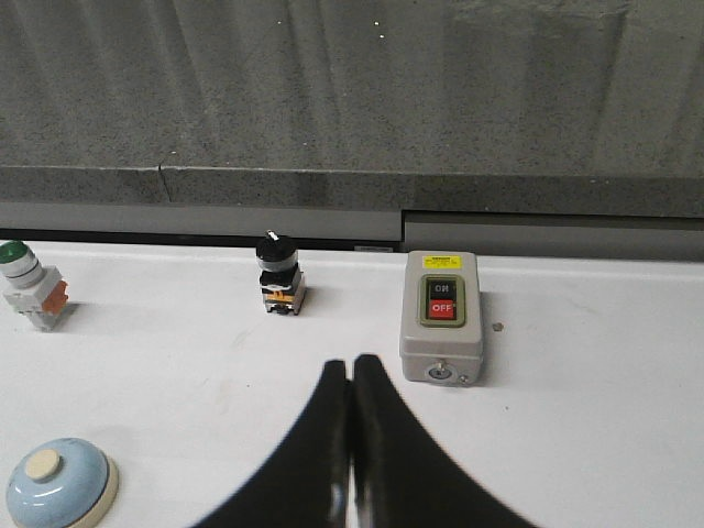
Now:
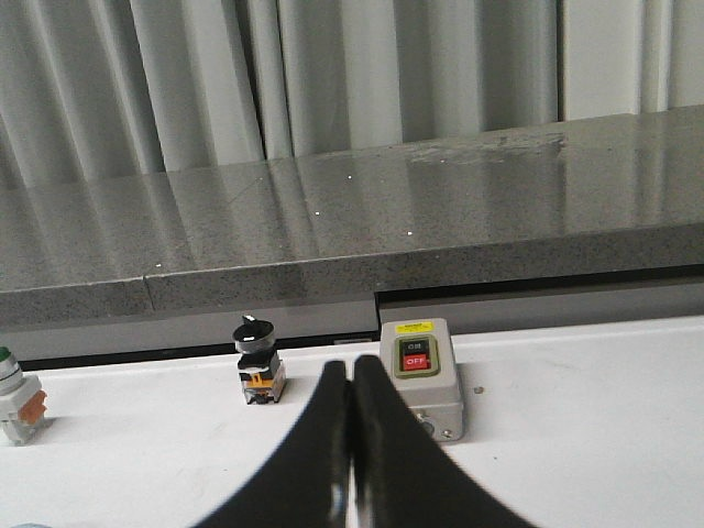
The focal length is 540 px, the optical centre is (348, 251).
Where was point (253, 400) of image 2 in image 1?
[273, 310]
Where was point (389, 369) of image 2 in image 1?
[415, 312]
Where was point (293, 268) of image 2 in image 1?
[318, 177]
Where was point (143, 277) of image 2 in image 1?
[158, 168]
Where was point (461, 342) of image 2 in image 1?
[487, 266]
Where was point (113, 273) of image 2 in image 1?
[125, 156]
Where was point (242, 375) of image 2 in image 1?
[264, 290]
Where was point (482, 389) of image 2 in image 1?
[501, 327]
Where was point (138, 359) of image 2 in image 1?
[154, 241]
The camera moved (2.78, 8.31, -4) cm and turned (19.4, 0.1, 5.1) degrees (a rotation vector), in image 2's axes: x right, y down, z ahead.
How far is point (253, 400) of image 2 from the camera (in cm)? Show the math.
Same point in image 1: (273, 310)
Lens distortion: small
Corrected for the turn = (273, 310) rotated by (-19.4, -0.1, -5.1) degrees = (279, 518)
Parallax in y = 518 − 400 = 118 px
Pixels from centre = 518 − 251 = 267 px
Depth = (focal length × move down − pixels from centre × move ahead) ÷ parallax = (540 × 8.31 − 267 × (-4)) ÷ 118 = (4487.4 − (-1068)) ÷ 118 = 5555.4 ÷ 118 = 47.1 cm
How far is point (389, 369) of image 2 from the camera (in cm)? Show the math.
Same point in image 1: (415, 312)
Lens distortion: small
Corrected for the turn = (415, 312) rotated by (-19.4, -0.1, -5.1) degrees = (435, 505)
Parallax in y = 505 − 369 = 136 px
Pixels from centre = 505 − 251 = 254 px
Depth = (focal length × move down − pixels from centre × move ahead) ÷ parallax = (540 × 8.31 − 254 × (-4)) ÷ 136 = (4487.4 − (-1016)) ÷ 136 = 5503.4 ÷ 136 = 40.5 cm
